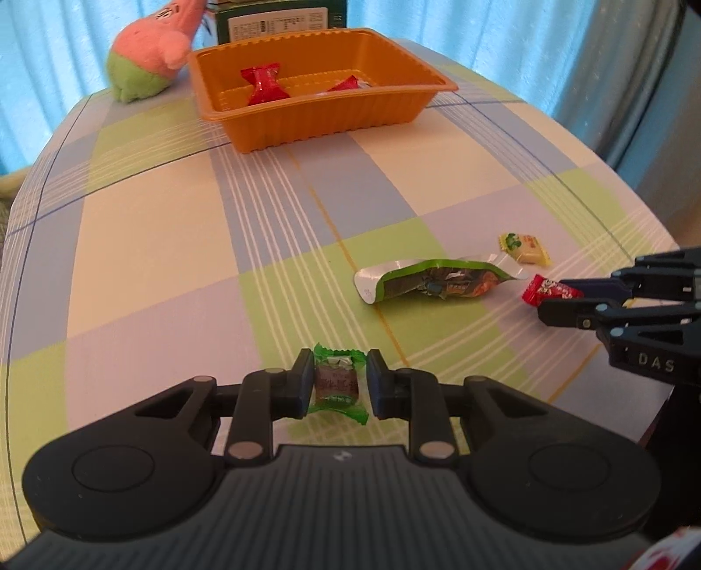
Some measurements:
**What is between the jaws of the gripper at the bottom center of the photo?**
A small green-wrapped candy

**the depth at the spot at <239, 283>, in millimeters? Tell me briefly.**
Maybe 213 mm.

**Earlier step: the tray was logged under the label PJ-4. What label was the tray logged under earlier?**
PJ-4

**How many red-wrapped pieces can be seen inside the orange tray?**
There are two red-wrapped pieces in the tray.

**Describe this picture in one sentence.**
Black robot grippers reach over a table with a checked cloth, where there are small wrapped items, an orange tray and a pink and green plush toy.

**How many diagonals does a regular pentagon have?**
A regular pentagon has five diagonals.

